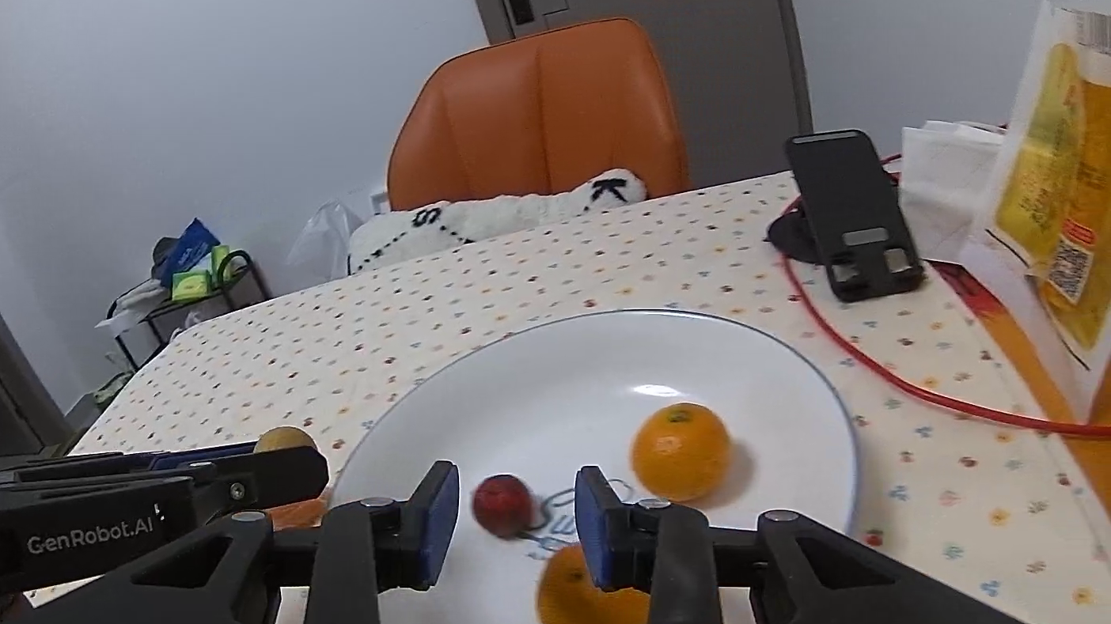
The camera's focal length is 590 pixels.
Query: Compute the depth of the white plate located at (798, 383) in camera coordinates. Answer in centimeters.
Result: 21.4
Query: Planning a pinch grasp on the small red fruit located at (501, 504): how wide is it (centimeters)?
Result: 2.4
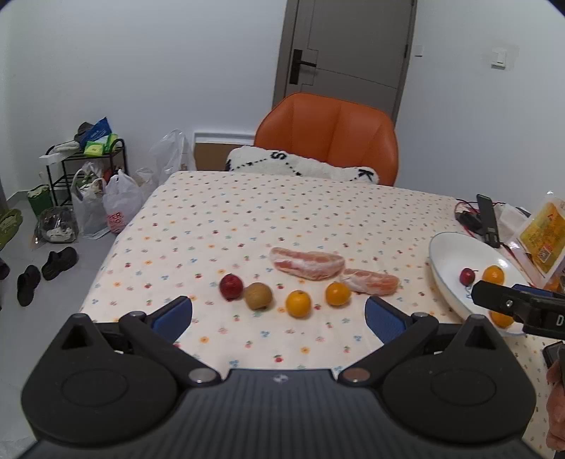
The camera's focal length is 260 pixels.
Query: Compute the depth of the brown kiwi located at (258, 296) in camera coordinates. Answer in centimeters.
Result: 23.6
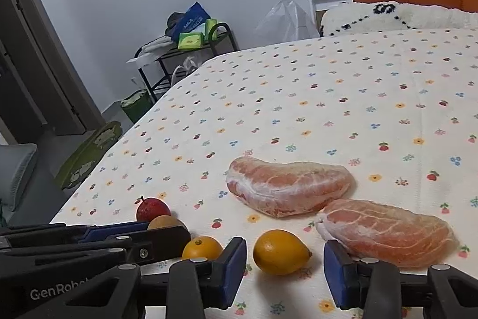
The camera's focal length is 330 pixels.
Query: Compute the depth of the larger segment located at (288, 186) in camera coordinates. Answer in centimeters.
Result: 19.0
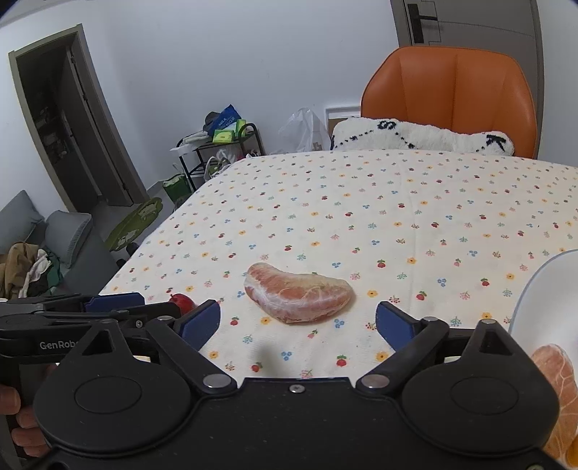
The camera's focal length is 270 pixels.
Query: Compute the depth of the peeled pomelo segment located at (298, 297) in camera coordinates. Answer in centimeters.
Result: 18.0
